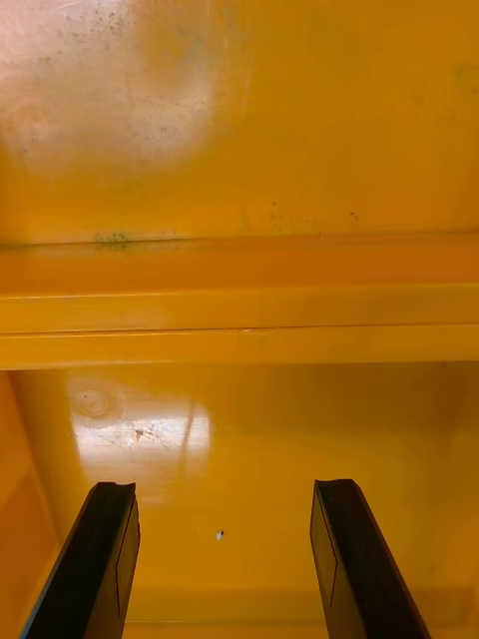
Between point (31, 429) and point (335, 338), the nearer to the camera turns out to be point (335, 338).
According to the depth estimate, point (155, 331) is 143 millimeters from the camera.
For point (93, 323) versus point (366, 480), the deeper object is point (366, 480).
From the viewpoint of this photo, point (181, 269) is 161 millimeters away.
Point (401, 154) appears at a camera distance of 178 millimeters.
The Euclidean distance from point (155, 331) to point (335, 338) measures 65 millimeters.
